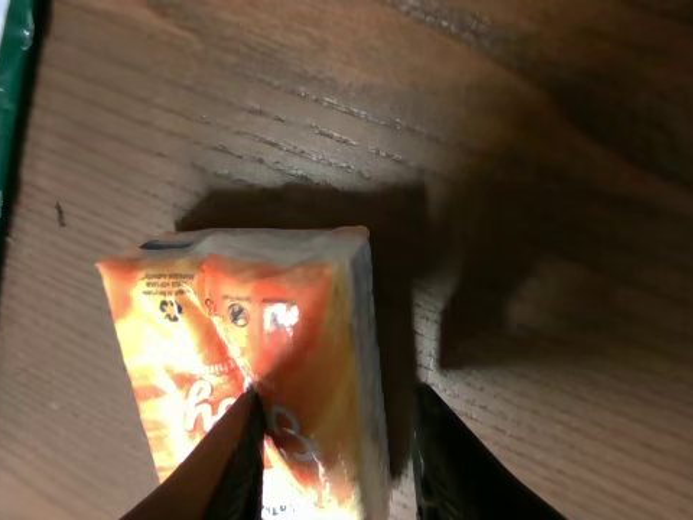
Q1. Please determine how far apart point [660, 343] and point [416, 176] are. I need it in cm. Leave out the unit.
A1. 5.6

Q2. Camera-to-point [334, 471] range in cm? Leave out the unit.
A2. 9.0

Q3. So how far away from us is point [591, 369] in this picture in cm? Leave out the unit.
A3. 9.6

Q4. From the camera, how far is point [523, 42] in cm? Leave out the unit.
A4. 8.0

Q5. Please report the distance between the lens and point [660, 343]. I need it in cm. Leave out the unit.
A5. 9.1

